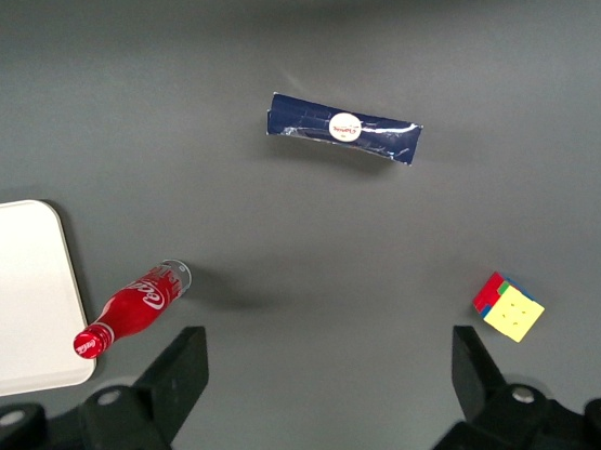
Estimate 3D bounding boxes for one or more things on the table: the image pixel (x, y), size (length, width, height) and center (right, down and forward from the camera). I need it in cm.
- red coca-cola bottle: [134, 307], [4.6, 4.1, 18.4], [-17.9, 8.5, 51.6] cm

